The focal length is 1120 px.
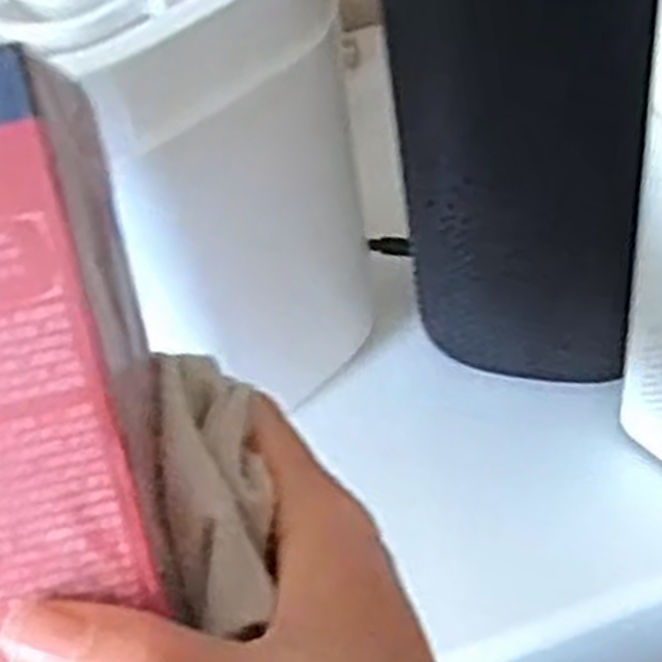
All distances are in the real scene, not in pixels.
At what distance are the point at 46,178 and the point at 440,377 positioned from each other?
286mm

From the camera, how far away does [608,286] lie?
402 millimetres

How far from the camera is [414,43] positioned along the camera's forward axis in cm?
38.0

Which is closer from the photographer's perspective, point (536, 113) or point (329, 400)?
point (536, 113)

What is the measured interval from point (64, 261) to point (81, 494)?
45mm

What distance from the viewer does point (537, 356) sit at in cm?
45.2

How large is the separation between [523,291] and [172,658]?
0.839 ft

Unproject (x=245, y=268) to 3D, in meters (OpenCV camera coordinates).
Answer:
(-0.032, -0.024, 0.445)

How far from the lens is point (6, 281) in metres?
0.224

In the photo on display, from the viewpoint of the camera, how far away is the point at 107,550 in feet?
0.740

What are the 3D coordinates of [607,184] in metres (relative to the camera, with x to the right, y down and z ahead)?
(0.092, -0.049, 0.369)

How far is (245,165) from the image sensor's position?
0.431 meters

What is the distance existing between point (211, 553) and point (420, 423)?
9.90 inches

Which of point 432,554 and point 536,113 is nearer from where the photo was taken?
point 536,113

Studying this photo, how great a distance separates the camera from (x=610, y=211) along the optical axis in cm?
37.6

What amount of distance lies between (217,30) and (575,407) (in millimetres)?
217

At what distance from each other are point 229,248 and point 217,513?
0.205m

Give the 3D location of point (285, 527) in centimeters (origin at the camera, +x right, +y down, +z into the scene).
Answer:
(-1.0, 4.5, 26.2)

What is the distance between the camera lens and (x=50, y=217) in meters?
0.224

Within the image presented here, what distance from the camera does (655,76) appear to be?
1.068 ft
